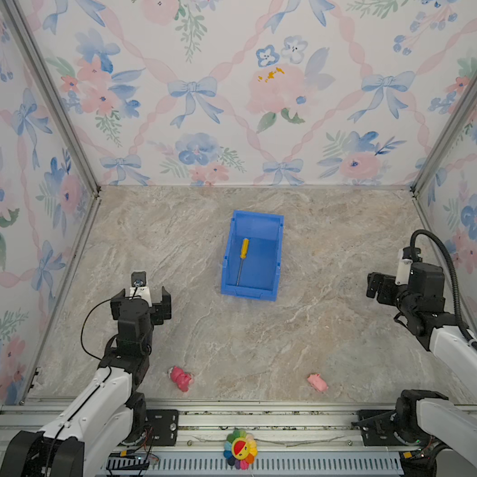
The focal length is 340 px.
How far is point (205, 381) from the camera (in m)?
0.82
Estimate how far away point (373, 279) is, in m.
0.81
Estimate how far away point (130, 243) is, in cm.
108.1
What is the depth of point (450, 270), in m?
0.60
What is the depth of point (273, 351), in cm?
86.8
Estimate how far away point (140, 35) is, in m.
0.86
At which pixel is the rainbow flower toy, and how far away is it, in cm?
(238, 441), 73.0 cm
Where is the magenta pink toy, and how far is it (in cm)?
(183, 380), 79.1 cm
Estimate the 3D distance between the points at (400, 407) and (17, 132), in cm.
106.8
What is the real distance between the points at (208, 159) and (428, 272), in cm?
76.3
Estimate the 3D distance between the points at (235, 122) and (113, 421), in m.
0.84
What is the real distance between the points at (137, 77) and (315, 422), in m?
0.99
